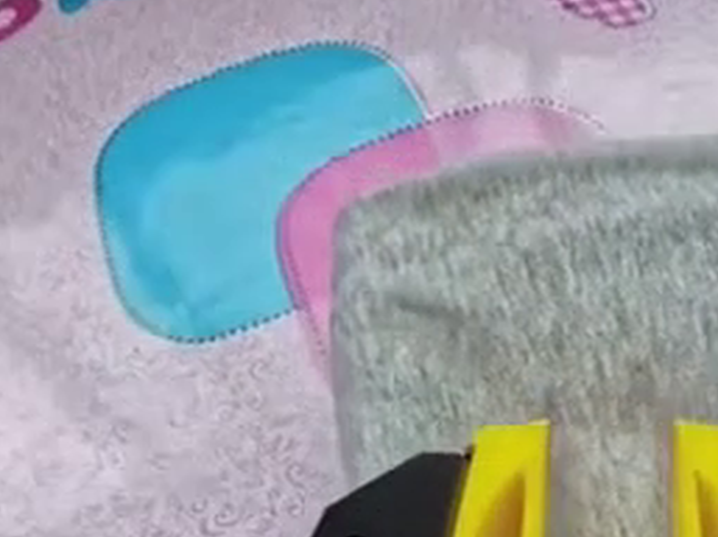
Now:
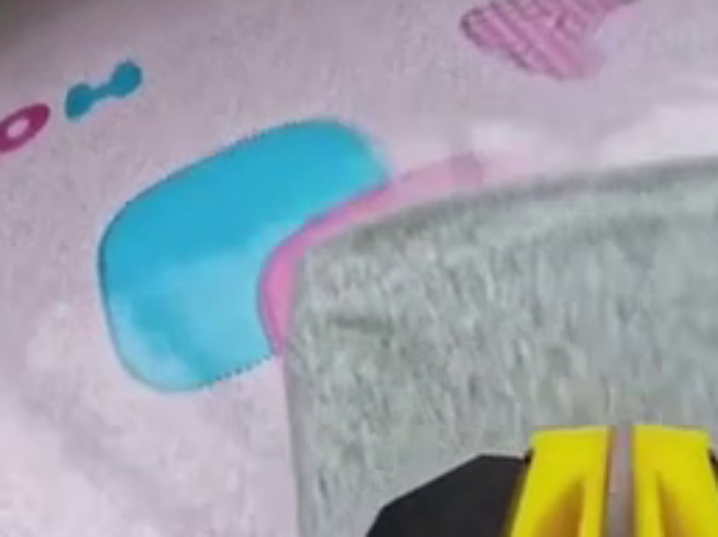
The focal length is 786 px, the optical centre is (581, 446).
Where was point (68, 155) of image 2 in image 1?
[61, 55]
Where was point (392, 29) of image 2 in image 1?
out of view
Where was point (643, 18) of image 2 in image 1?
out of view
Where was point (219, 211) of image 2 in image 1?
[233, 137]
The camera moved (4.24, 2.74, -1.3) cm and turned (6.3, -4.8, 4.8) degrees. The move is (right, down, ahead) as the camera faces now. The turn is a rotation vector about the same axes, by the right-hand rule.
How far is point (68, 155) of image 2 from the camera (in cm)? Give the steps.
Same point in image 1: (61, 55)
Lens distortion: too large to triangulate
Estimated depth ≈ 39.5 cm
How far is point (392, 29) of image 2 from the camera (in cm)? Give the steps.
Same point in image 1: out of view, so can't triangulate
Estimated depth ≈ 43.6 cm
